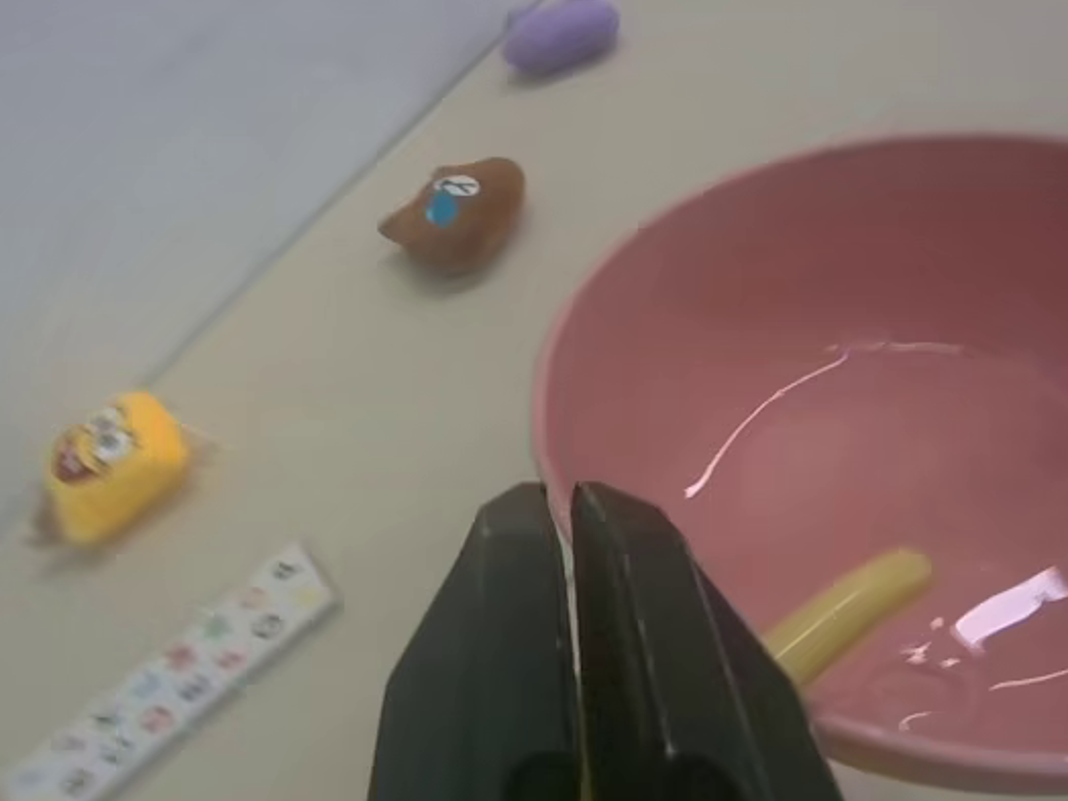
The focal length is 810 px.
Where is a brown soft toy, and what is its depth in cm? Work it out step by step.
Position in the image: (455, 227)
Edge pixels: (416, 261), (514, 163)
Size in the image = sqrt((514 - 416)**2 + (261 - 163)**2) = 139 px
Real size ~ 9.3 cm
Distance = focal length * real size / size in the image = 810 * 9.3 / 139 = 54.2 cm
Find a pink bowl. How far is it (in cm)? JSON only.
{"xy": [871, 349], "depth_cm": 20.9}
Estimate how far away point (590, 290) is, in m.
0.19
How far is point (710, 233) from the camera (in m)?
0.20
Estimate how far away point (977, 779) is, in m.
0.11
